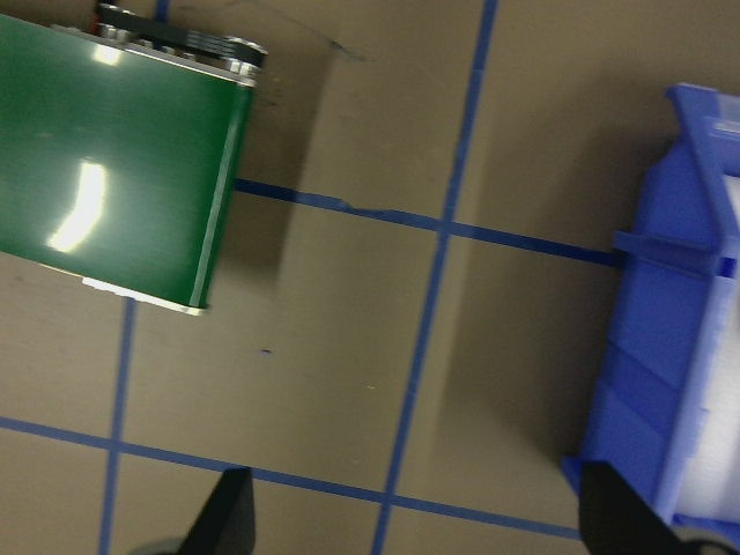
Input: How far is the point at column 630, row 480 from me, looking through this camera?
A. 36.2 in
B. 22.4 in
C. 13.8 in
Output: C. 13.8 in
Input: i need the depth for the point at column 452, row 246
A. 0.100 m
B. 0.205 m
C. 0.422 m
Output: C. 0.422 m
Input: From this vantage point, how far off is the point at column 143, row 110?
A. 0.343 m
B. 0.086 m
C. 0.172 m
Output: A. 0.343 m
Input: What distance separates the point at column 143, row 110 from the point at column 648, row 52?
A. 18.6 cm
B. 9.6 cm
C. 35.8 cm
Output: C. 35.8 cm
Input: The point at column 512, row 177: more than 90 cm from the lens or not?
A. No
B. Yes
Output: A. No
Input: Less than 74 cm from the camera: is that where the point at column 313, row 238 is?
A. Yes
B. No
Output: A. Yes
